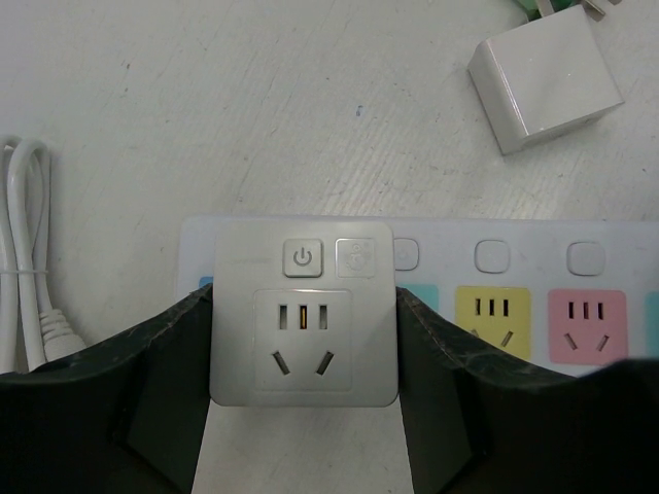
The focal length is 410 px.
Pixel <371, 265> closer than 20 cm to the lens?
Yes.

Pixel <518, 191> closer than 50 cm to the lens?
Yes.

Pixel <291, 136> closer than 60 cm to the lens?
Yes.

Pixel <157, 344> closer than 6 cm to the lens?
No.

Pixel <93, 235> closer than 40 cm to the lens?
Yes.

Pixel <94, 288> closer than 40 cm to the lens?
Yes.

